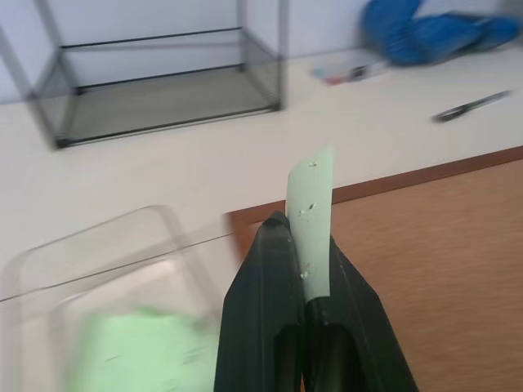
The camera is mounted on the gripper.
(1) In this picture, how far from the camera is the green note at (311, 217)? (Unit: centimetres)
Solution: 8.0 cm, roughly.
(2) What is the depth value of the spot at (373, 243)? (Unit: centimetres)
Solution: I'd say 24.7 cm.
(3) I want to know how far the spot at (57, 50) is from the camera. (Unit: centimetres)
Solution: The camera is 46.8 cm from the spot at (57, 50).
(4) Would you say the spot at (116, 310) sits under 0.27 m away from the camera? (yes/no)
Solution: Yes.
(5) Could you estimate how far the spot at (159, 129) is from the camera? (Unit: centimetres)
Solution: About 40.8 cm.
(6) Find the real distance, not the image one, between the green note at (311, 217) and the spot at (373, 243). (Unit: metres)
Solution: Approximately 0.185 m.
